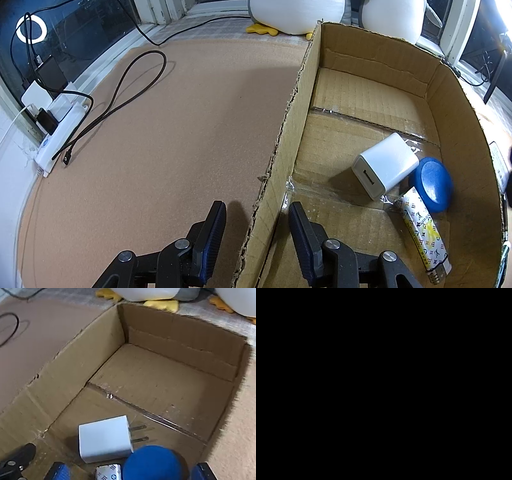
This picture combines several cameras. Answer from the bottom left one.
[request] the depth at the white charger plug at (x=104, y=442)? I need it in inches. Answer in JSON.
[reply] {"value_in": 8.3}
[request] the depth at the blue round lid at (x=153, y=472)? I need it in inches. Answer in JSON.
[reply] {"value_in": 7.6}
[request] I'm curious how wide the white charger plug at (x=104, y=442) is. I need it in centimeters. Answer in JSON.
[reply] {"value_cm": 4.8}
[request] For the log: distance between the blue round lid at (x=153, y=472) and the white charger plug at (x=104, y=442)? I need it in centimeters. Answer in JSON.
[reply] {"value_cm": 5.2}
